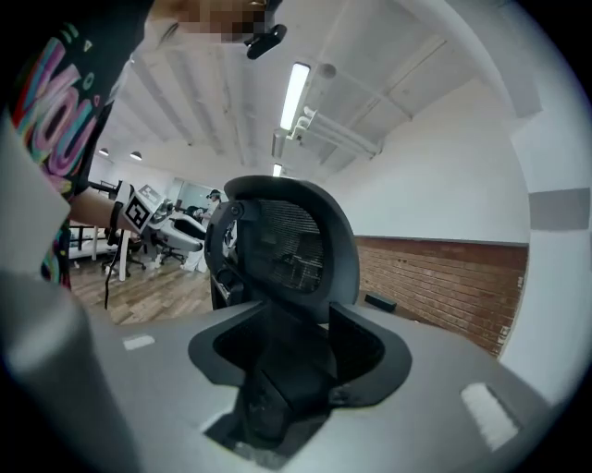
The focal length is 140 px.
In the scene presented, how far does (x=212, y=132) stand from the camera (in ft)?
10.268

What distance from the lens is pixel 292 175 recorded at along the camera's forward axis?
13.366ft

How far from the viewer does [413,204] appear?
1137 millimetres

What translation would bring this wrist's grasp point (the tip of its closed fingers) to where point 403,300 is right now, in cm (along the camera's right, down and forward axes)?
(101.9, 59.0, 95.2)

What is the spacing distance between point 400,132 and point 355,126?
696mm

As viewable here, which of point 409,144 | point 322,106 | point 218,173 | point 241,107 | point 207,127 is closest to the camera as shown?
point 409,144

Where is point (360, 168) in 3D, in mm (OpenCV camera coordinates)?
(1119, -1136, 2219)

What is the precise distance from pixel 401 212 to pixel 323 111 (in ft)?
6.175

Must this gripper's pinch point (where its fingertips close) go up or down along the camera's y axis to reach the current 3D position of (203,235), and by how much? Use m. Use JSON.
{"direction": "up", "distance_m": 0.047}

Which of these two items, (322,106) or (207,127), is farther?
(207,127)

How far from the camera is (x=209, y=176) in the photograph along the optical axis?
4661mm

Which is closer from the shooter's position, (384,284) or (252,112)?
(384,284)

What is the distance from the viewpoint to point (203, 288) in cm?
166.7

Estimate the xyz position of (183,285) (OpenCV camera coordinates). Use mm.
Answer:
(-1527, 718, 1521)

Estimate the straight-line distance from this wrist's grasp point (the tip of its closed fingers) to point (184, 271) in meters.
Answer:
2.646

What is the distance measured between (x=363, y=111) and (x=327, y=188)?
2.079 metres

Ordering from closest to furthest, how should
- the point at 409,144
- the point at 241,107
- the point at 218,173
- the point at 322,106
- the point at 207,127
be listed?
the point at 409,144
the point at 322,106
the point at 241,107
the point at 207,127
the point at 218,173

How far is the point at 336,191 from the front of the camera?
9.712 ft

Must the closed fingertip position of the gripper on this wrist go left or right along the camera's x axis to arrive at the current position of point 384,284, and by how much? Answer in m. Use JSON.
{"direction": "right", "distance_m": 0.980}

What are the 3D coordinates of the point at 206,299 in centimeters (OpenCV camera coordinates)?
(-111.4, 83.0, 146.2)

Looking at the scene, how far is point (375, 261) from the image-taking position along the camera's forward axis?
5.251ft

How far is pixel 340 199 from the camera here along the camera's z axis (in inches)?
105.36

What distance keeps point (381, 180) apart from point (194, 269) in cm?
328.1

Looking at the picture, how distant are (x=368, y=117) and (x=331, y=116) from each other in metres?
0.583

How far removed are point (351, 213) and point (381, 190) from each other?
0.650m

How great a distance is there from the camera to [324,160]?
2888 mm
